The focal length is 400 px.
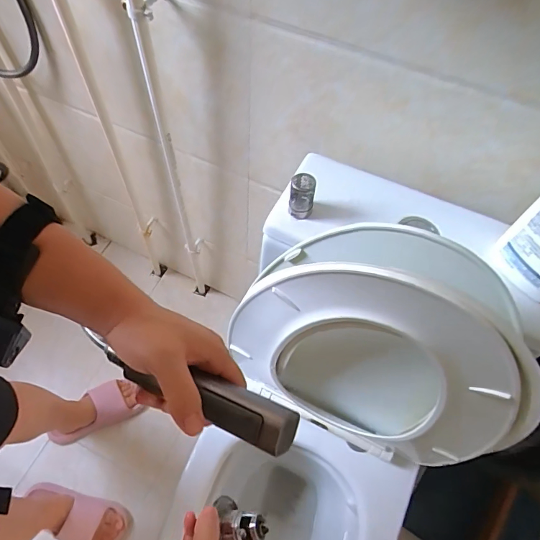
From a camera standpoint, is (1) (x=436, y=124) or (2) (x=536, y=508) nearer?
(1) (x=436, y=124)

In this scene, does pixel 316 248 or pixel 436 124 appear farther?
pixel 436 124

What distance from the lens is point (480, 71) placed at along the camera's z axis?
0.441 m

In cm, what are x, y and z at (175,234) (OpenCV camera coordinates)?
(-25.4, -9.5, 106.6)

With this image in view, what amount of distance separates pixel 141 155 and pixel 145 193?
12.9cm

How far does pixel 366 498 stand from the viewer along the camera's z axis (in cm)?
70.6

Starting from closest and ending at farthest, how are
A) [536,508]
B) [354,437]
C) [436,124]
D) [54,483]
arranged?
[436,124] → [354,437] → [536,508] → [54,483]

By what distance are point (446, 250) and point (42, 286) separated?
1.110ft

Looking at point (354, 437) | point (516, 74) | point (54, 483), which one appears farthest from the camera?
point (54, 483)

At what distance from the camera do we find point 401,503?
690 mm

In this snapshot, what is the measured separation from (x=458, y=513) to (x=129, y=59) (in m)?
1.167

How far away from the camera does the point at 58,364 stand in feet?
4.088

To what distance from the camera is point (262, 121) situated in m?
0.635

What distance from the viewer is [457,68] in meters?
0.450

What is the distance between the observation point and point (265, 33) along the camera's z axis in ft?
1.708

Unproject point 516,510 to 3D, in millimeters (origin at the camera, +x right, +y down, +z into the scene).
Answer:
(530, 518, 880)

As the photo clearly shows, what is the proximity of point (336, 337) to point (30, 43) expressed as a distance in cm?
78.7

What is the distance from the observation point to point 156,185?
0.948 meters

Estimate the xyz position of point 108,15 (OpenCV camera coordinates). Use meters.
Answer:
(-0.254, -0.398, 0.627)

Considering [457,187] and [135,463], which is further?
[135,463]

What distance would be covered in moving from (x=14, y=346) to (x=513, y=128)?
0.543 metres

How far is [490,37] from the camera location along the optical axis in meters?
0.412

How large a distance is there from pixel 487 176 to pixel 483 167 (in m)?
0.015
